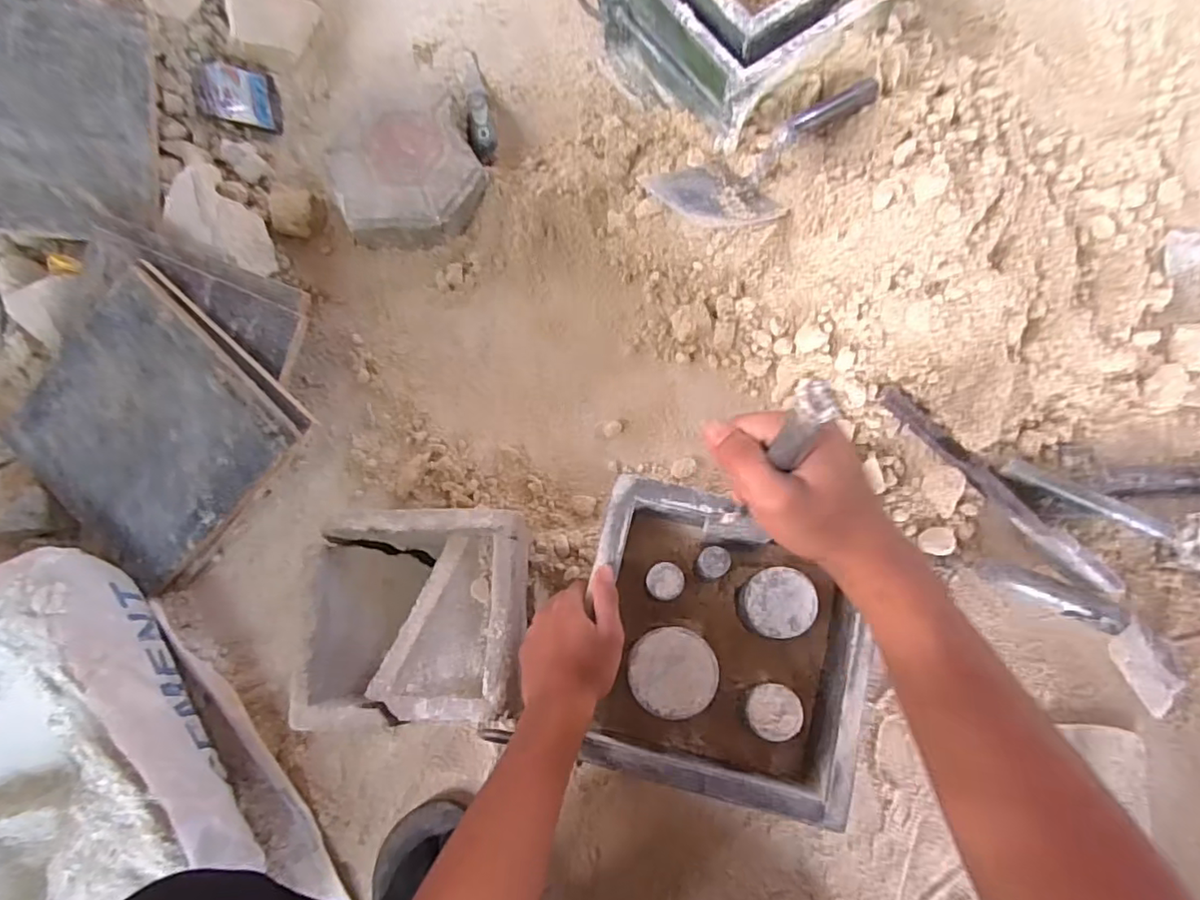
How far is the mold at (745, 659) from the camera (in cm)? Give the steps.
Opposite edges: (595, 561), (861, 623)
Physical size ≈ 24.3 cm
Apparent size = √((861 - 595)² + (623 - 561)²) = 273 px
Focal length ≈ 590 px
Depth = focal length · physical size / apparent size = 590 · 24.3 / 273 = 52.5 cm
